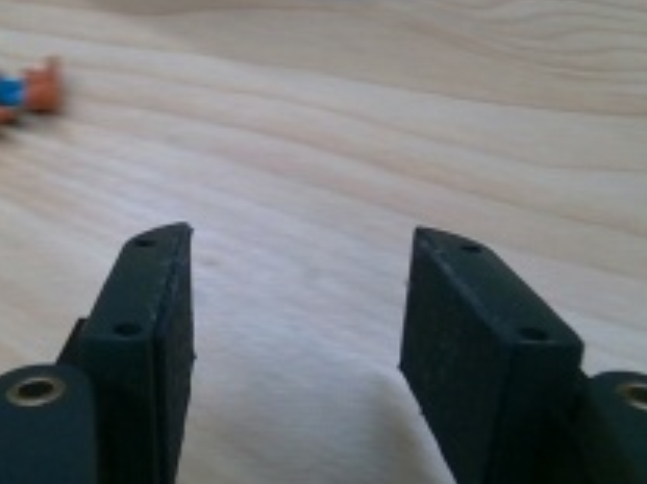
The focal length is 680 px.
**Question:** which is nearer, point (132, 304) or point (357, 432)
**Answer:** Point (132, 304)

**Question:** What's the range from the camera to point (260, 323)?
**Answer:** About 12.6 cm

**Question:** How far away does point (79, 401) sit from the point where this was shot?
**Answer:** About 6.3 cm

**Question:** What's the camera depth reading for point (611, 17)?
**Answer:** About 17.5 cm

